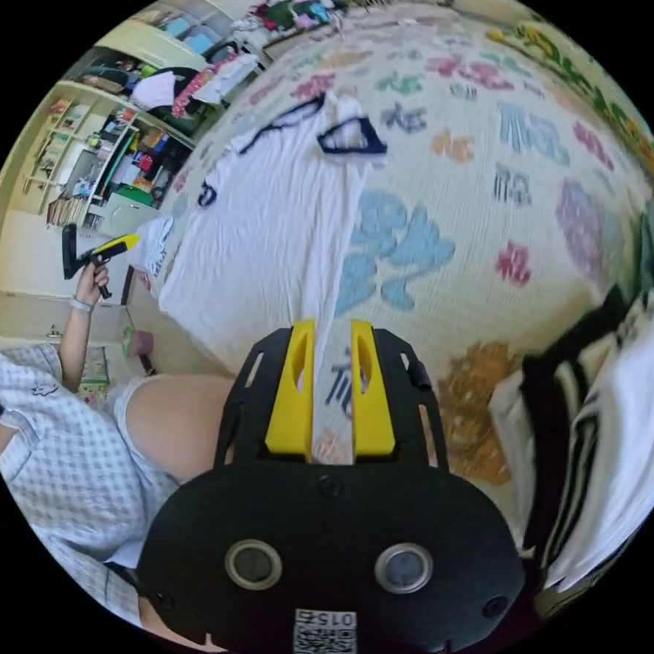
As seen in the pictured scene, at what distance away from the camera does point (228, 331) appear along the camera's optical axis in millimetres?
366

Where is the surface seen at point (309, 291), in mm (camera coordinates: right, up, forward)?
(-26, 51, 295)

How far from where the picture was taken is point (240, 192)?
0.39 m

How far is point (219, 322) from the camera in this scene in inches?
14.92

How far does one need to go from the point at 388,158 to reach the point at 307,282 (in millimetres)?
234

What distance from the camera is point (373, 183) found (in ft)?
0.85

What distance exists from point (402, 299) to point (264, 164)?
417 mm

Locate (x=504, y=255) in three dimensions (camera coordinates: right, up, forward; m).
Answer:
(0.216, 0.088, 0.186)

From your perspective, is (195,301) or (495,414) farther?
(195,301)

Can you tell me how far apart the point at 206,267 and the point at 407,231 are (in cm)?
41.5

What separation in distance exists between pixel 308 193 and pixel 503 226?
0.982 feet

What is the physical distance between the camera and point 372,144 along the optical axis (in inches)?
9.72

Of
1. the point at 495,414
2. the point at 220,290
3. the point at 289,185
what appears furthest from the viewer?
the point at 220,290

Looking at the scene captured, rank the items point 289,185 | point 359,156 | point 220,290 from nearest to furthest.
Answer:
point 359,156, point 289,185, point 220,290

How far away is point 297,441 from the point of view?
0.06 metres

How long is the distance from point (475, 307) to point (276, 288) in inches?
11.17

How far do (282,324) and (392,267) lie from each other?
17.9cm

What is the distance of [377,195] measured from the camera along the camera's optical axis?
0.841 feet

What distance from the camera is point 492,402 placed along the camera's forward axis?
0.19 meters

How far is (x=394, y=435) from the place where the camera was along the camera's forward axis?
0.06 meters

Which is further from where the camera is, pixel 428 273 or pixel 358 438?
pixel 428 273

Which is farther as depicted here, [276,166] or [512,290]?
[276,166]

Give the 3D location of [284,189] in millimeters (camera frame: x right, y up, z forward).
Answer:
(-81, 253, 331)
